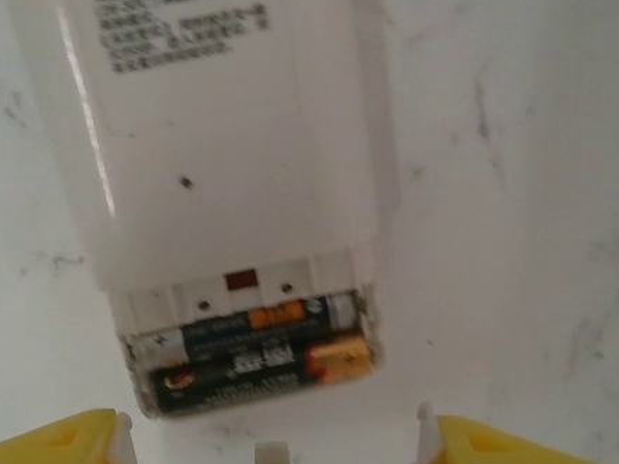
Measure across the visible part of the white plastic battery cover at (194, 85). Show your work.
Physical span ≈ 5.3 cm
Endpoints: (45, 117), (357, 52)
Apparent span = sqrt((357 - 45)^2 + (117 - 52)^2) = 319 px
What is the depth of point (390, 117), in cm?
10.9
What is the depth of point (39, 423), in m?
0.120
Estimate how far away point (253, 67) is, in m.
0.086
